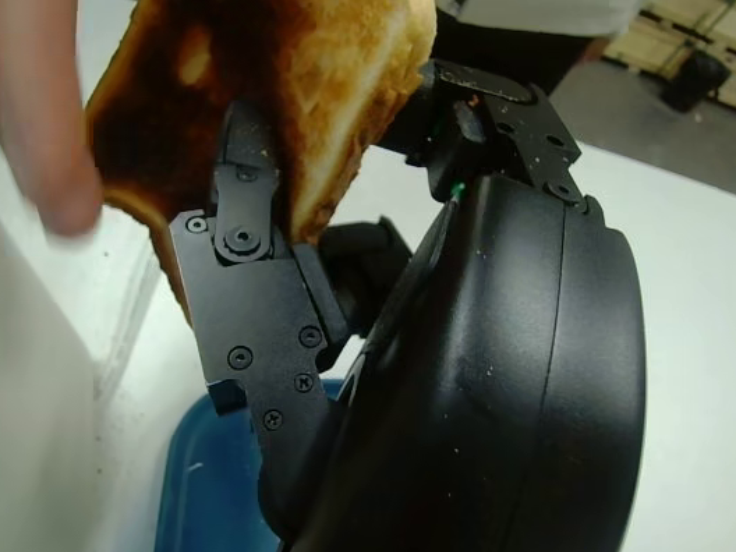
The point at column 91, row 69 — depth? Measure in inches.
The camera is 11.7 inches from the point at column 91, row 69.
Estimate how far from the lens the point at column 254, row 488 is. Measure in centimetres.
The camera is 17.2 centimetres from the point at column 254, row 488.
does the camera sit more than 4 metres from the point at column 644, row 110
No
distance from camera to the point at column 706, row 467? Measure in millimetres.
It's about 272 millimetres away.
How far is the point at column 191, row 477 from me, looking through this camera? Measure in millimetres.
166 millimetres from the camera.
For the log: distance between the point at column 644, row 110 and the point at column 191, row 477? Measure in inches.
Around 103.1 inches.
